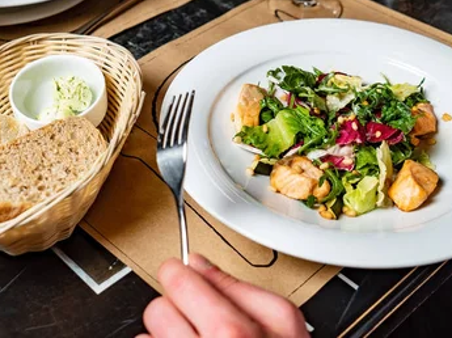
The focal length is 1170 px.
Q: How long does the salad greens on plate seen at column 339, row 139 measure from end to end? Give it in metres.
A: I make the salad greens on plate seen at column 339, row 139 about 0.153 m.
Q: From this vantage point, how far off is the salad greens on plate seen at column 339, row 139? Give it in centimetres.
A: Estimated at 87.8 cm.
